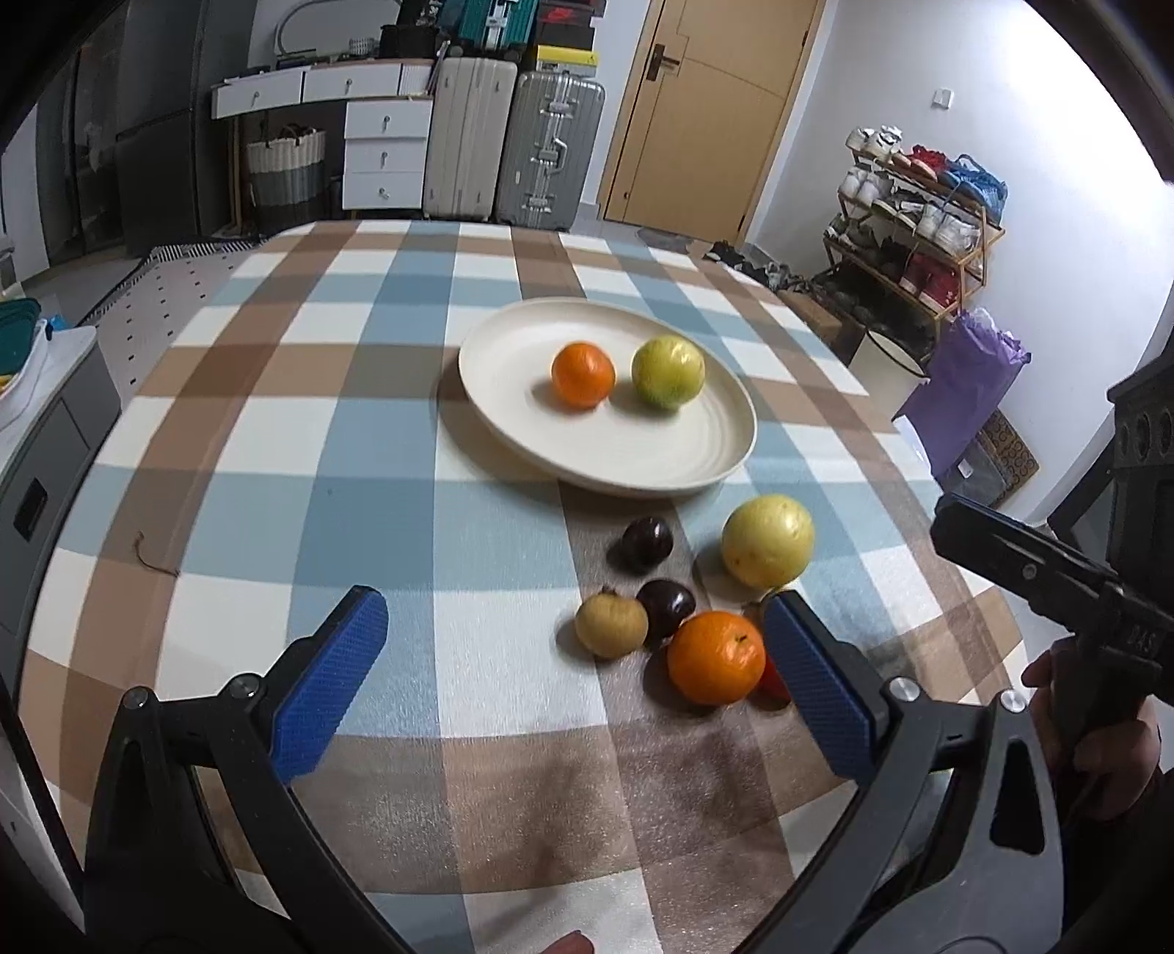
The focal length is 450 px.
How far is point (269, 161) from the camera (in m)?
1.408
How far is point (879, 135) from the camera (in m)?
1.273
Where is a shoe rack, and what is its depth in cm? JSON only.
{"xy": [918, 221], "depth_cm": 122.2}
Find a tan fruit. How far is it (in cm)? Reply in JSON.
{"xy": [611, 626], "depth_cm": 19.6}
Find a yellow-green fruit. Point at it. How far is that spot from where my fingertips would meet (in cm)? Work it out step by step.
Where the fingertips would meet: pixel (573, 578), depth ≈ 13.1 cm
Yellow-green fruit: pixel (668, 371), depth ≈ 32.8 cm
Forward = object depth - fingertip depth = 32.8 - 13.1 = 19.7 cm
Right of the fingertips ≈ 7.0 cm
Down from the fingertips ≈ -10.1 cm
Straight-line distance = sqrt(forward^2 + right^2 + down^2) = sqrt(19.7^2 + 7.0^2 + (-10.1)^2) = 23.2 cm
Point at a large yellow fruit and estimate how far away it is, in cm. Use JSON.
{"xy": [767, 541], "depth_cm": 23.3}
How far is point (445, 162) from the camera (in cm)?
186.5
